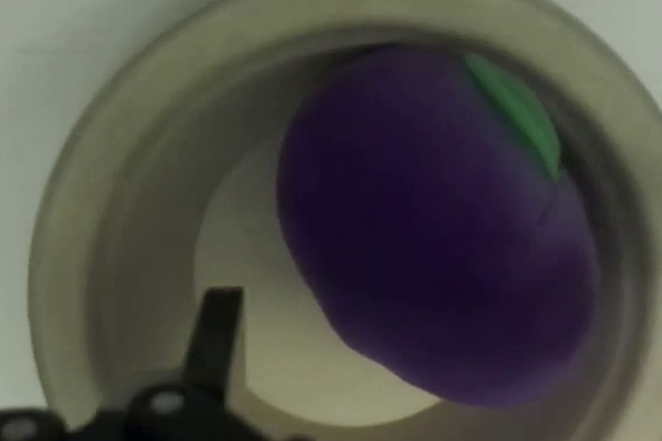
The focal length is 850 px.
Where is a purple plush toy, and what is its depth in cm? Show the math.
Location: (429, 200)
Edges: (366, 54), (507, 404)
Size in the image = √((507 - 366)² + (404 - 54)²) = 377 px
True size ≈ 8.1 cm
Depth = focal length × true size / size in the image = 850 × 8.1 / 377 = 18.3 cm
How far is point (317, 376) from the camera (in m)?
0.24
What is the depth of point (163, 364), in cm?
22.0
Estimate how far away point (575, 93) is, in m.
0.19
